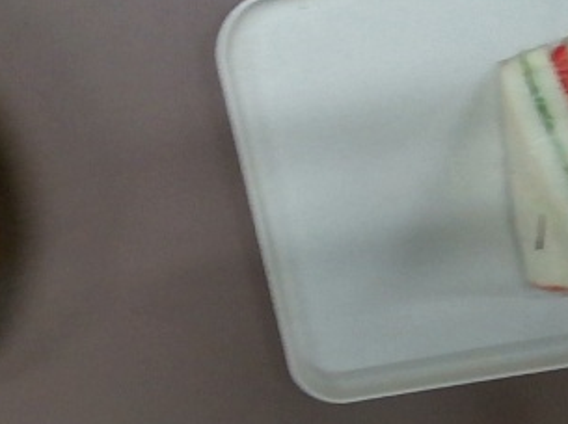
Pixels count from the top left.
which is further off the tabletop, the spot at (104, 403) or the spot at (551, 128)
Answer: It's the spot at (551, 128).
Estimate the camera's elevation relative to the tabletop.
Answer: It's 43.1 centimetres up.
